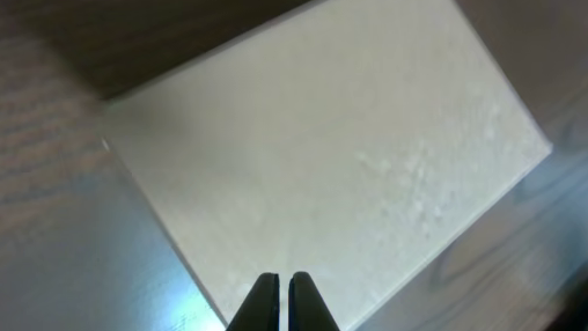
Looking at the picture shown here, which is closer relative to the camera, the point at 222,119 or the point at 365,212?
the point at 222,119

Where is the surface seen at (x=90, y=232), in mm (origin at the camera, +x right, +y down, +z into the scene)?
(-130, 42, 236)

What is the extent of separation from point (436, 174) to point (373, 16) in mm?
90

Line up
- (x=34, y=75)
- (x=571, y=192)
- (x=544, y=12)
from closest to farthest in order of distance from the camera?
(x=34, y=75)
(x=544, y=12)
(x=571, y=192)

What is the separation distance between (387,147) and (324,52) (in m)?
0.057

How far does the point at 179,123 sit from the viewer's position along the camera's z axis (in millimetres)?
158

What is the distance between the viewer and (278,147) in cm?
17.3

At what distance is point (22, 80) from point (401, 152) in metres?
0.223

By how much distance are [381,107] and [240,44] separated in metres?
0.078

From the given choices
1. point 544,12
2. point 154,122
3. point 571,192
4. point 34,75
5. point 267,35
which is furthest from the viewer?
point 571,192

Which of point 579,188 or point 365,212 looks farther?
point 579,188

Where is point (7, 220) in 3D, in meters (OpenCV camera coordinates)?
(-0.170, 0.033, 0.217)

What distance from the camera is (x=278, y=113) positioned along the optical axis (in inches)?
6.86

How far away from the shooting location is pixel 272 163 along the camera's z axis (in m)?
0.173

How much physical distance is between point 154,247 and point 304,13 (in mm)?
178

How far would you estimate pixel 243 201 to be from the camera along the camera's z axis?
16.7 centimetres

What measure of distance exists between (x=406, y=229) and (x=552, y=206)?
1.081 feet

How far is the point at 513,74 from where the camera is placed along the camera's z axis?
39.6 cm

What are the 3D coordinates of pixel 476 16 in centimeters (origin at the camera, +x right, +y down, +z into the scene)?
(18.0, -14.7, 37.2)

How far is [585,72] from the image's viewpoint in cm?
44.7

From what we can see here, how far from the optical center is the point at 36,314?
22.5 cm

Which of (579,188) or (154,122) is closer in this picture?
(154,122)

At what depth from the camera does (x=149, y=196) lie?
0.500 ft
